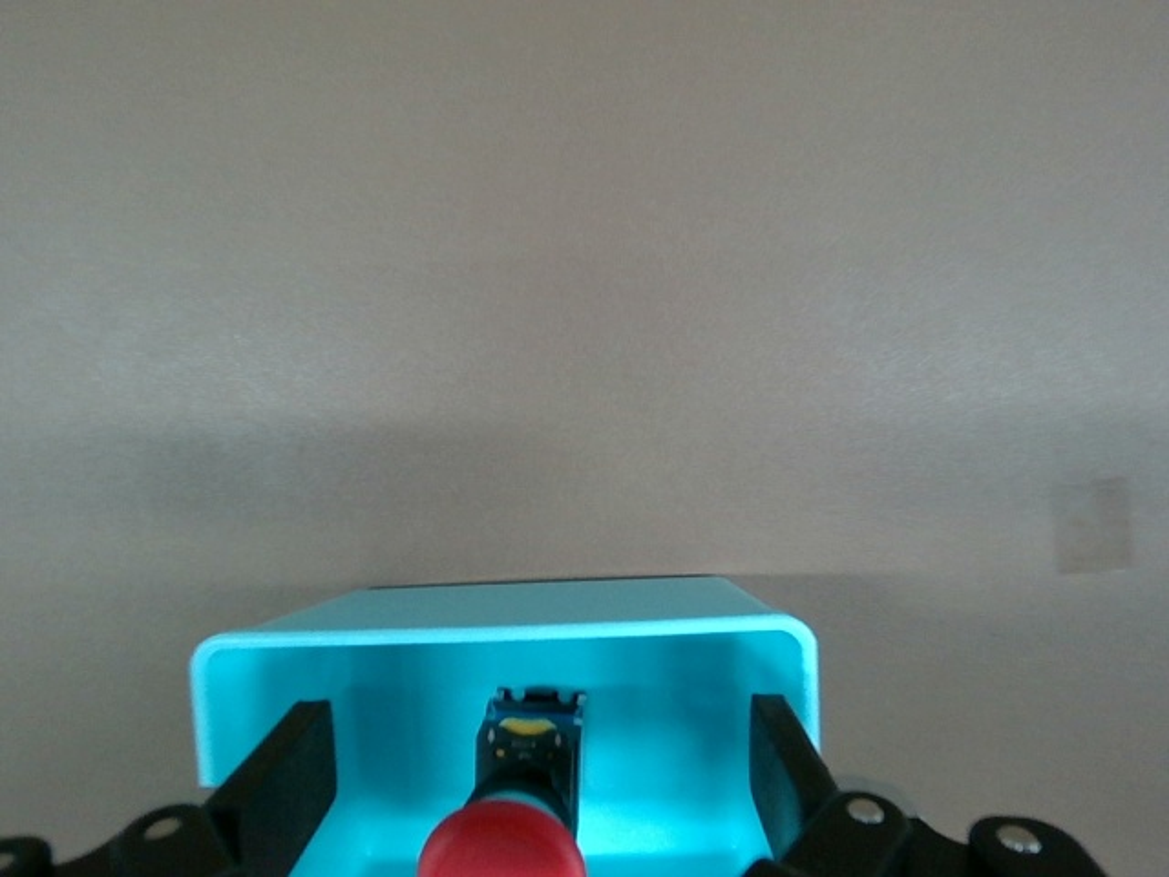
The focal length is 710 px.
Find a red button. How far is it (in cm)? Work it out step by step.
Pixel: (506, 850)
Edge pixels: (430, 837), (572, 837)
Apparent size = 572 - 430 = 142 px
True size: about 3.2 cm
Distance = focal length * true size / apparent size = 710 * 3.2 / 142 = 16.0 cm
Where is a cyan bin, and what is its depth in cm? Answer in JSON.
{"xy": [503, 631], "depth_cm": 16.6}
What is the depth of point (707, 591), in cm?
20.2
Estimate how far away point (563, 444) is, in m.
0.23
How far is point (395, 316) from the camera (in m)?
0.23
